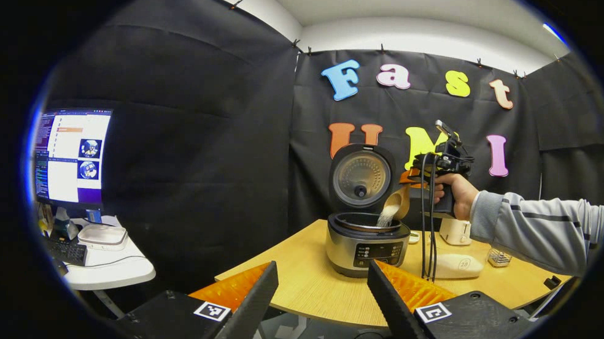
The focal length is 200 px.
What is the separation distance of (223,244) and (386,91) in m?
1.363

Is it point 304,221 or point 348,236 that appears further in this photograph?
point 304,221

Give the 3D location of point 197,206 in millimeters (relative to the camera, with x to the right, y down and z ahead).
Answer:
(-466, 177, 763)

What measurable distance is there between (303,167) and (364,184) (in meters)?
0.596

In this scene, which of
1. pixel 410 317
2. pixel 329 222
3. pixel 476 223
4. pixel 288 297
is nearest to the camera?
pixel 410 317

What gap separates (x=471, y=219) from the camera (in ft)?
0.780

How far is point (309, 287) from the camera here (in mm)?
379

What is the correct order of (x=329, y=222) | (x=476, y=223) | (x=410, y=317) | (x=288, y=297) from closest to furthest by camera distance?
(x=410, y=317) → (x=476, y=223) → (x=288, y=297) → (x=329, y=222)

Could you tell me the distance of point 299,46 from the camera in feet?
4.344

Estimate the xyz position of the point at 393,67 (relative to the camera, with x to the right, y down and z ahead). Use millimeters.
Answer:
(587, -806, 1053)

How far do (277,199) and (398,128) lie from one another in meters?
0.861

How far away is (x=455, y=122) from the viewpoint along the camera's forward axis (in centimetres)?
89.6

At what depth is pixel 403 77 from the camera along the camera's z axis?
102.8 centimetres

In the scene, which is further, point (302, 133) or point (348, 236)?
point (302, 133)

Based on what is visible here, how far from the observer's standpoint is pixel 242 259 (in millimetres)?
919

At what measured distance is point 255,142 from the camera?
1003mm

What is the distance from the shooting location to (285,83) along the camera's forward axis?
3.754 feet

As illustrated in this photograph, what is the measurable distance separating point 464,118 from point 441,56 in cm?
58.9

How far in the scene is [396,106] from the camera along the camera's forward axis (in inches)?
40.93

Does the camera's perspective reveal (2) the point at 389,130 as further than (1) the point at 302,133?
No

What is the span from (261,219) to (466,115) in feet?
4.778

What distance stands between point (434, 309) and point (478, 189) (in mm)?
1213

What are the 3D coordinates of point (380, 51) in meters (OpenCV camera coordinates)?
(0.521, -0.992, 1.093)
